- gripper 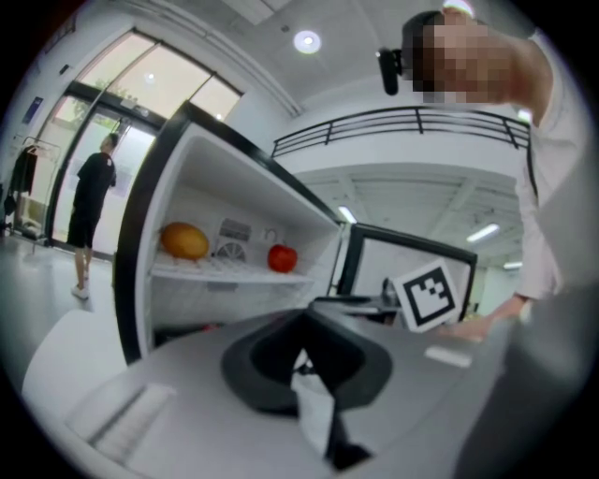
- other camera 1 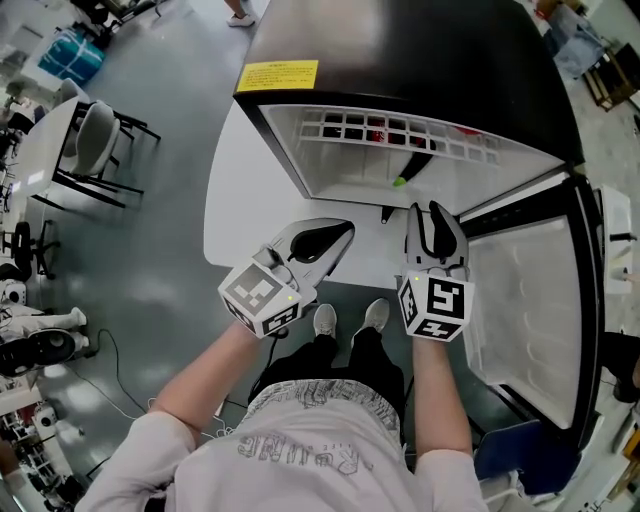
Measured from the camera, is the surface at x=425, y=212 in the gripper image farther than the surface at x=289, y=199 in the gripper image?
yes
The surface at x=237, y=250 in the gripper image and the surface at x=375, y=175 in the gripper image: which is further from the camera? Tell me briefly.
The surface at x=375, y=175 in the gripper image, I'd say.
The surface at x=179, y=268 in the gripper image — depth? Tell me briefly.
About 0.15 m from the camera.
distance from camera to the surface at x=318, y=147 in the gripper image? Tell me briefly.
The surface at x=318, y=147 in the gripper image sits about 2.18 m away.
